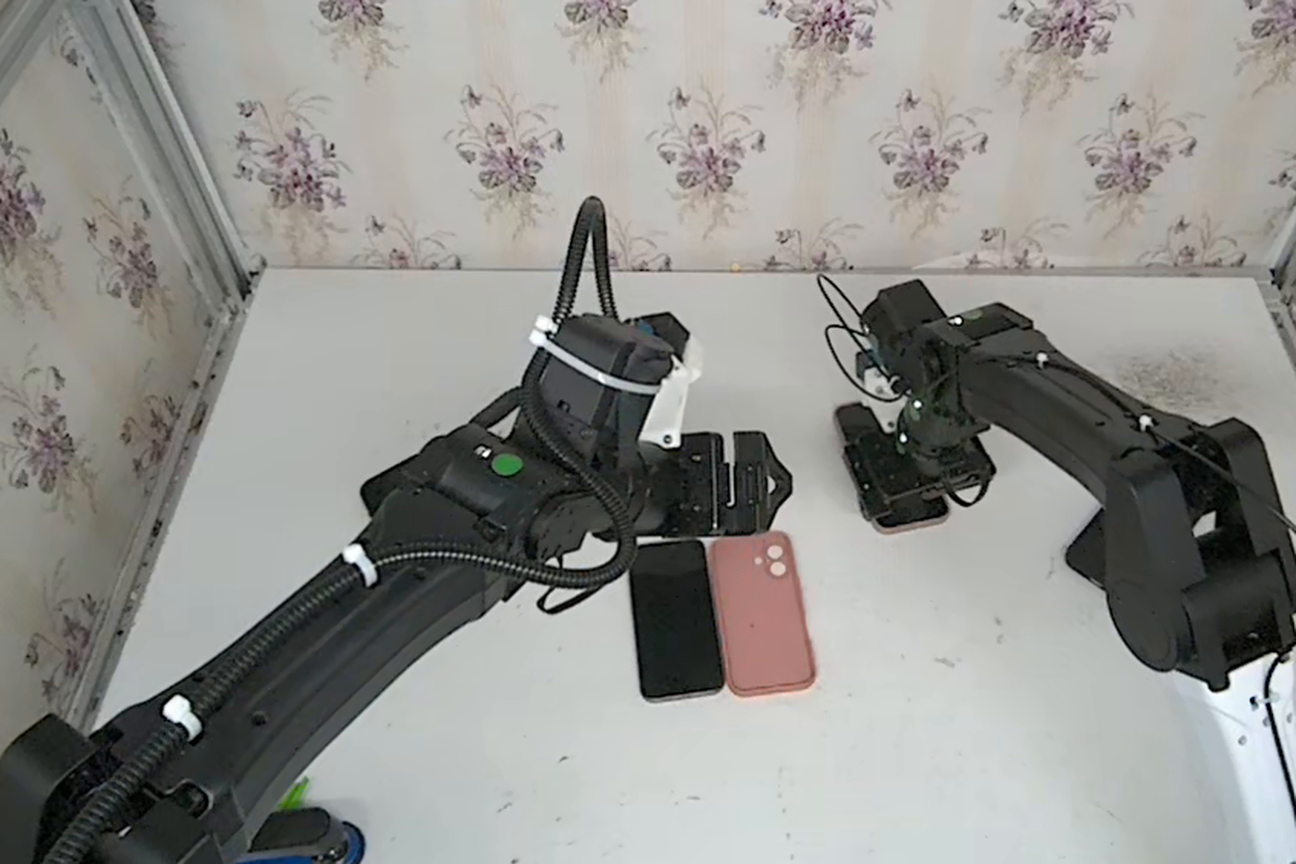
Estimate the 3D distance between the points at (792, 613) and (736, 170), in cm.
48.8
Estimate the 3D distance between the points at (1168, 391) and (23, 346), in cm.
105.6
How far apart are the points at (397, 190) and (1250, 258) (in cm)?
96.3
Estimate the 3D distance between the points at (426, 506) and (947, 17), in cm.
76.6
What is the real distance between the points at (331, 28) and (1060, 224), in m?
0.79
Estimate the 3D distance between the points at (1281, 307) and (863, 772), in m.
0.75
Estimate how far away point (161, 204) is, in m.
1.13
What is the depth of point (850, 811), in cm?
86.7
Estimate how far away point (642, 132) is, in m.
1.17
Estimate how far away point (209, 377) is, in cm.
119.5
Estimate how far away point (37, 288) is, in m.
0.94
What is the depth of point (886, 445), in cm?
97.0
